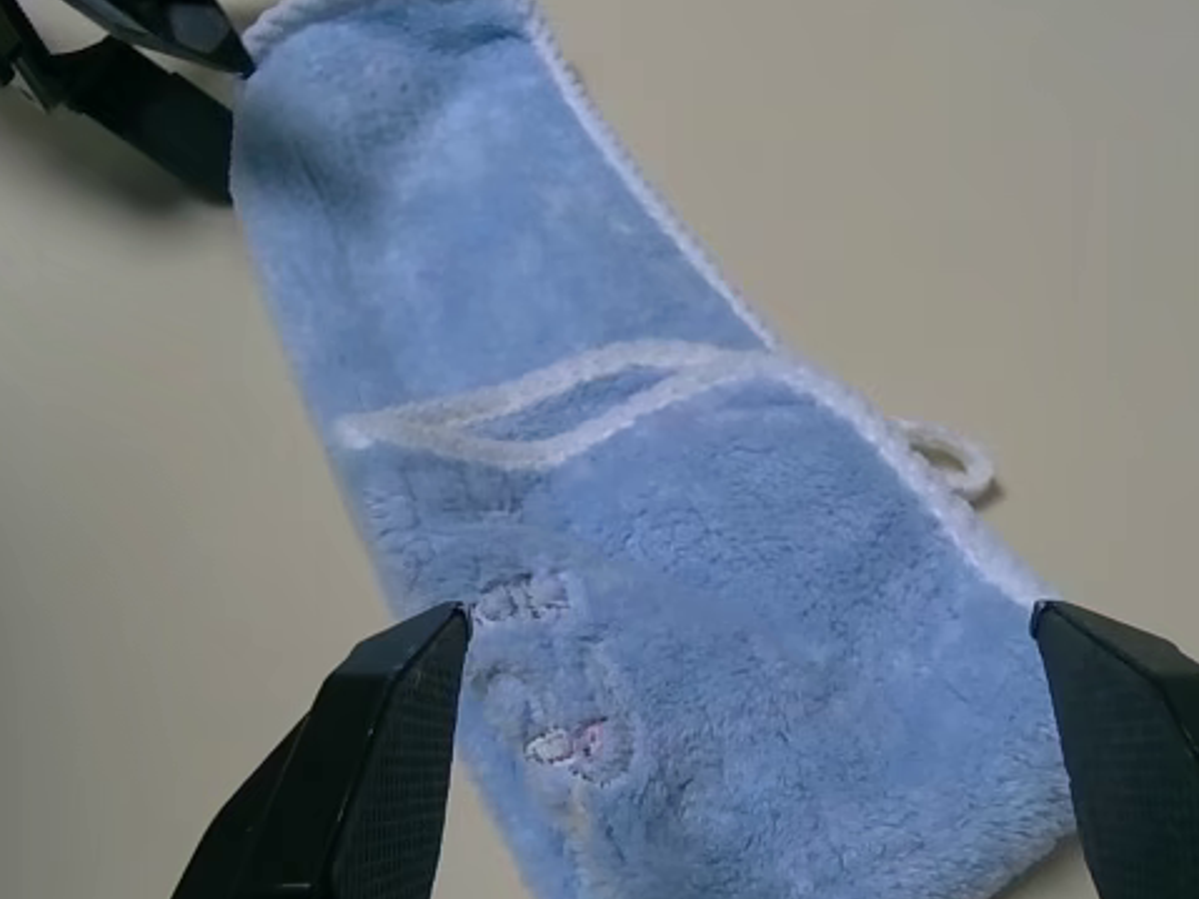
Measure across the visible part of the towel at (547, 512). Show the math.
Real size ~ 12.6 cm
Edges: (387, 587), (830, 381)
Apparent size = sqrt((830 - 387)**2 + (587 - 381)**2) = 489 px
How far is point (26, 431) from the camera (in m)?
0.283
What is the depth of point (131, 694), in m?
0.253
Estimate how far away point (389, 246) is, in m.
0.298
